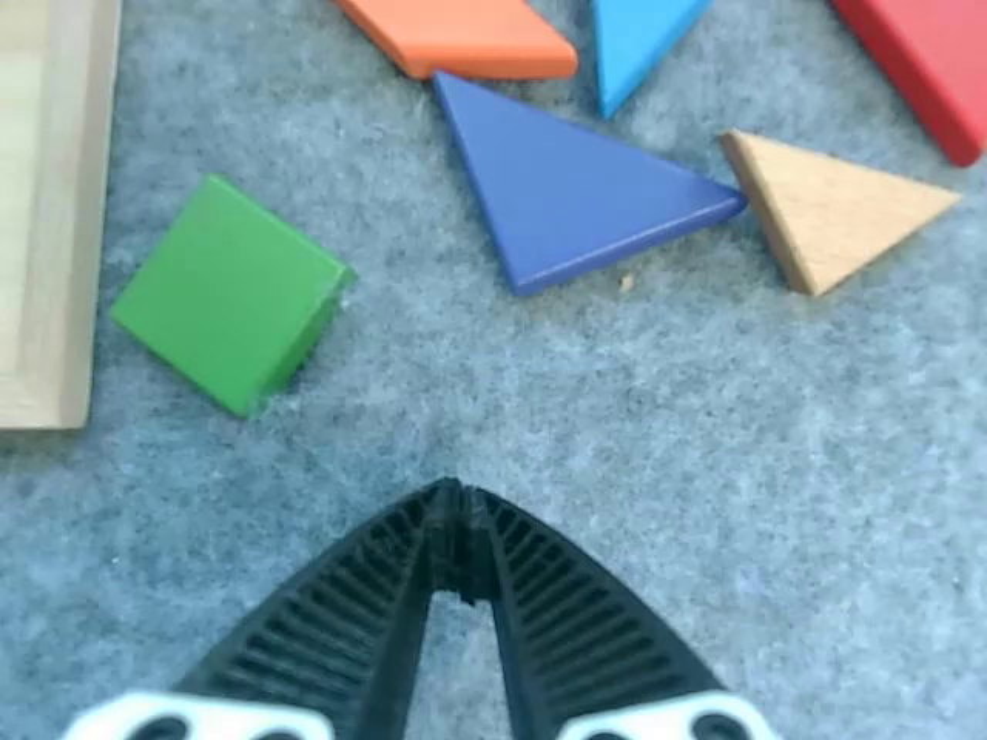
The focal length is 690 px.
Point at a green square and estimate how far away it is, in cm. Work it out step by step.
Position in the image: (232, 293)
Opposite edges: (158, 244), (309, 353)
Apparent span = √((309 − 158)² + (353 − 244)²) = 186 px
Actual span ≈ 3.6 cm
Distance = focal length × actual span ÷ apparent span = 690 × 3.6 ÷ 186 = 13.4 cm
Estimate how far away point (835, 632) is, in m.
0.127
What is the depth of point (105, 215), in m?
0.147
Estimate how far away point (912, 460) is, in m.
0.131
